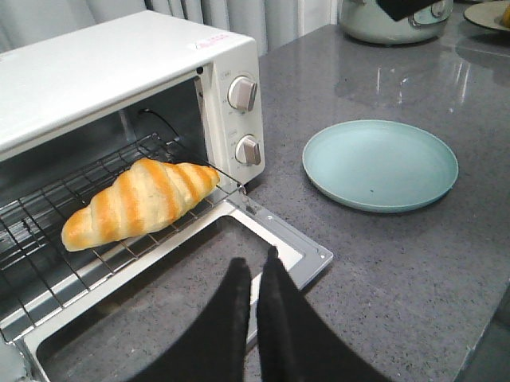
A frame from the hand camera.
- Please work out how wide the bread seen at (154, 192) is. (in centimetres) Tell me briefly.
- The width of the bread seen at (154, 192) is 6.2 centimetres.
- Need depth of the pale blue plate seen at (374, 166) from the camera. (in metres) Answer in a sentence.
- The pale blue plate seen at (374, 166) sits 0.547 metres from the camera.
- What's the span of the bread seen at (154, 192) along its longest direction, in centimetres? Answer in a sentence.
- The physical length of the bread seen at (154, 192) comes to roughly 13.0 centimetres.
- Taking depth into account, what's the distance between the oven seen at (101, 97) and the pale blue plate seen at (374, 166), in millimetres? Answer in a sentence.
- As the crow flies, the oven seen at (101, 97) to the pale blue plate seen at (374, 166) is 372 millimetres.
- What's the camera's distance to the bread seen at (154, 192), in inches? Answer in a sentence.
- From the lens, the bread seen at (154, 192) is about 14.2 inches away.
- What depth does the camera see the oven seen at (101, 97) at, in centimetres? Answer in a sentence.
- Measured from the camera, the oven seen at (101, 97) is 32.3 centimetres away.
